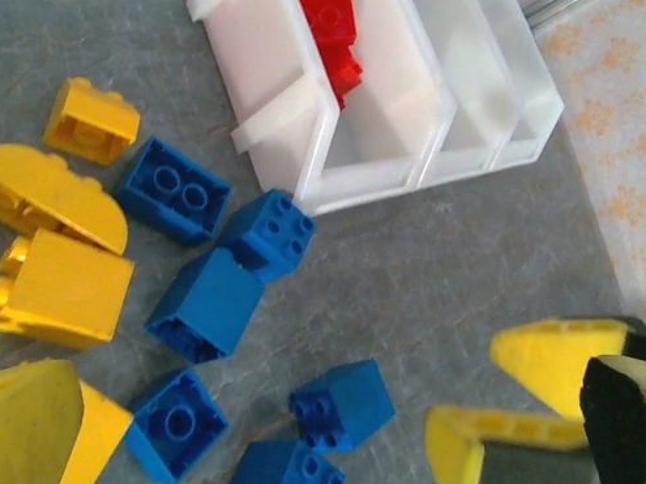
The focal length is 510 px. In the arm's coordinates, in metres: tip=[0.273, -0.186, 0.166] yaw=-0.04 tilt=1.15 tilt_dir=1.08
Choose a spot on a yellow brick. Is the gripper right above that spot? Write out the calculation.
Yellow brick: pixel (59, 291)
Spot straight below the gripper: (48, 434)
Offset right in the image ≈ -0.018 m (measured in the arm's xy plane; from this camera angle, the point appears right of the landing spot)
Offset up in the image ≈ 0.044 m
Image right, in the arm's axes = (cos(yaw), sin(yaw)) = (cos(-0.04), sin(-0.04)) = (0.999, -0.040)
Image up, in the arm's axes = (-sin(yaw), cos(yaw)) = (0.040, 0.999)
Move = offset right × image right + offset up × image up = -0.018 × (0.999, -0.040) + 0.044 × (0.040, 0.999) = (-0.016, 0.045) m
Goal = tip + move = (0.273, -0.186) + (-0.016, 0.045) = (0.257, -0.141) m
Length of the move = √((-0.016)² + 0.045²) = 0.048 m
Lined up (within 0.02 m)? 0.048 ≥ 0.02, so no
